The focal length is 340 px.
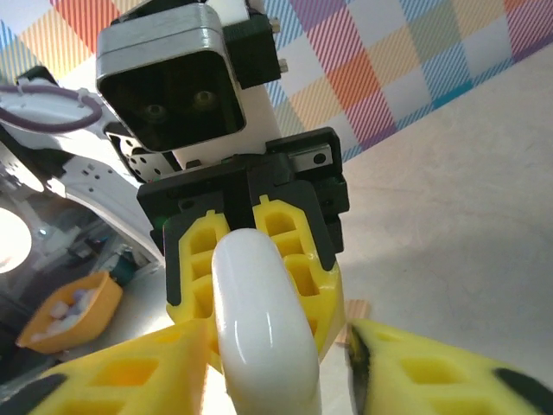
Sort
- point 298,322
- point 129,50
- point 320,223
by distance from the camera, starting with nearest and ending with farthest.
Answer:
point 298,322 → point 129,50 → point 320,223

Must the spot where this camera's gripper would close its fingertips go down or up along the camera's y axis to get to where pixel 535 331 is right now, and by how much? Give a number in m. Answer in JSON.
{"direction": "down", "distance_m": 0.082}

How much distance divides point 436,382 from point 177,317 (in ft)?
0.270

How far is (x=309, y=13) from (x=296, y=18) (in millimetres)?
25

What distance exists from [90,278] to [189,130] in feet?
2.745

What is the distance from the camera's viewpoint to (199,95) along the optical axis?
0.368ft

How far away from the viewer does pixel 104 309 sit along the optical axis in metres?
0.734

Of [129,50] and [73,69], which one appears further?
[73,69]

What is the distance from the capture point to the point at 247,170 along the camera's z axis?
0.151 m

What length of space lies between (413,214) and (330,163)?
39.1cm

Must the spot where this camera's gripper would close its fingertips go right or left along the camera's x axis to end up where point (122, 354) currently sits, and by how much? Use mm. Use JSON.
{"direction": "left", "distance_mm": 33}

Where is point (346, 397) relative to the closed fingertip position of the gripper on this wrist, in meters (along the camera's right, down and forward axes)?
(0.079, 0.172, 0.278)

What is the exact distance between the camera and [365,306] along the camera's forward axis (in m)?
0.427

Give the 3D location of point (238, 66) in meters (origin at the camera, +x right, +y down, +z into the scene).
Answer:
(-0.012, -0.050, 0.119)

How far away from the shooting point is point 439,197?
506mm

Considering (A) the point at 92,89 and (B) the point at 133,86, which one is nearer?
(B) the point at 133,86

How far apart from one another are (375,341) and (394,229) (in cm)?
46.2

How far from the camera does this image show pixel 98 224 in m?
1.265

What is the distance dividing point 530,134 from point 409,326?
1.149 feet

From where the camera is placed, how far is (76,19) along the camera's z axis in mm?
580

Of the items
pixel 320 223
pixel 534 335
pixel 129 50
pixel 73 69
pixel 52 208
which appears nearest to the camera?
pixel 129 50

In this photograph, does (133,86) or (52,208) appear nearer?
(133,86)

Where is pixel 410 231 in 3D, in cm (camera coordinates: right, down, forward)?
(20.0, 3.3, 48.9)

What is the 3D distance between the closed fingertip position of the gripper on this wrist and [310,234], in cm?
4.2

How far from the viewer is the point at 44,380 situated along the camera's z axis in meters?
0.061

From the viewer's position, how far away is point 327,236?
0.123 meters

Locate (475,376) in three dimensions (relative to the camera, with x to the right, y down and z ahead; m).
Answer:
(0.037, 0.030, 0.061)
